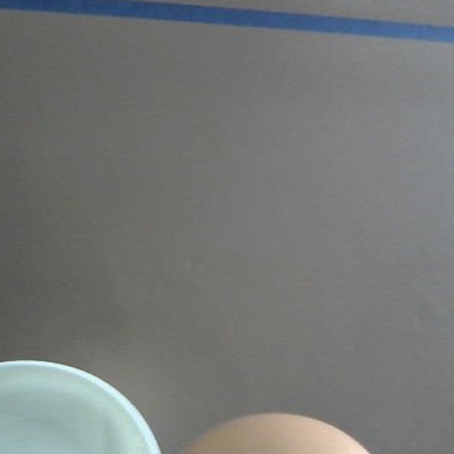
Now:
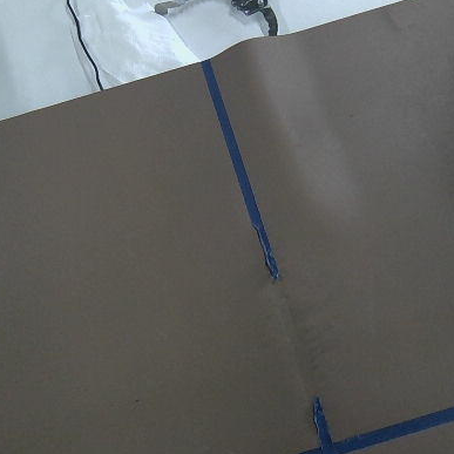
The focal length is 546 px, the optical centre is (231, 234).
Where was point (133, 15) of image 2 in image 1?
out of view
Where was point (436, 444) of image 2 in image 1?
[83, 36]
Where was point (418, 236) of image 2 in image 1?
out of view
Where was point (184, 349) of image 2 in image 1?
out of view
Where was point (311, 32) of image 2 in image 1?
out of view
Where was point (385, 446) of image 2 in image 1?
[6, 15]
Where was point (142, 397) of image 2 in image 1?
out of view
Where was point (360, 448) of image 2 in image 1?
out of view
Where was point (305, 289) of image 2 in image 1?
out of view
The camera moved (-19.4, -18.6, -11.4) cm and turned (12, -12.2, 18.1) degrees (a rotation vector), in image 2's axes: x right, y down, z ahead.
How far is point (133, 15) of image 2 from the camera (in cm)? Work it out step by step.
In image 1: out of view, so can't triangulate
Estimated depth ≈ 72.7 cm
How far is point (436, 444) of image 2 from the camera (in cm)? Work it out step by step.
In image 1: (83, 36)
Lens distortion: small
Corrected for the turn = (83, 36) rotated by (-12, 12.2, -18.1) degrees = (173, 195)
Shift in x = 173 - 436 = -263 px
Pixels from centre = 173 - 231 = -58 px
Depth = (focal length * move right - pixels from centre * move ahead) / shift = (546 * (-19.4) - (-58) * (-11.4)) / (-263) = (-10592.4 - 661.2) / (-263) = -11253.6 / (-263) = 42.8 cm
